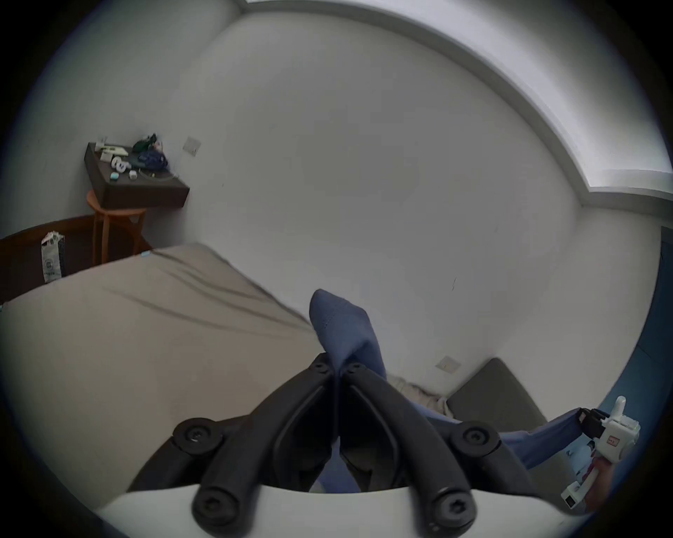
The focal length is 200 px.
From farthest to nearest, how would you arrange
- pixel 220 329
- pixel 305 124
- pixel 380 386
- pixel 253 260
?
pixel 253 260 > pixel 305 124 > pixel 220 329 > pixel 380 386

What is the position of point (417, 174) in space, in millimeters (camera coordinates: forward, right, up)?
(834, 385, 456)

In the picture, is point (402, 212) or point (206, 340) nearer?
point (206, 340)

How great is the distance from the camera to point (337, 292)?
1.022m

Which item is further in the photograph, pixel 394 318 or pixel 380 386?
pixel 394 318

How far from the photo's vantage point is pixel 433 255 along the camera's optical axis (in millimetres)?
912

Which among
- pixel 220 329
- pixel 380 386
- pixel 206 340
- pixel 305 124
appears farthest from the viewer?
pixel 305 124

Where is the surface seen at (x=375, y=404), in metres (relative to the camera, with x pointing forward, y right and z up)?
(0.066, 0.015, -0.053)

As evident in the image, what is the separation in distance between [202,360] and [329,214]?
2.664ft

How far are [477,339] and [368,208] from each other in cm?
101.9

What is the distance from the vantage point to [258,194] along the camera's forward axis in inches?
37.60

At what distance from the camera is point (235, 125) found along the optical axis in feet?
2.863

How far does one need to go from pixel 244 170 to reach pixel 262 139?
0.200 meters

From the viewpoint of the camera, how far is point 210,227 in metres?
1.035

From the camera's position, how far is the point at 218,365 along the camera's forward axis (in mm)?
533

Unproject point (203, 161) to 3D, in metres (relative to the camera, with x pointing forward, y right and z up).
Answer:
(0.943, -0.828, 0.677)

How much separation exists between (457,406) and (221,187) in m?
2.020

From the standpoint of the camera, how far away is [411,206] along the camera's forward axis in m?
0.874

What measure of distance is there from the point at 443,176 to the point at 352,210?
49.0 cm

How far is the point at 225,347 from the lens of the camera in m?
0.614

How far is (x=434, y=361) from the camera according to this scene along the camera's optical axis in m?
1.051

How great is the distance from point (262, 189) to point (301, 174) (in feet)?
0.746

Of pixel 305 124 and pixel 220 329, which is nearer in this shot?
pixel 220 329
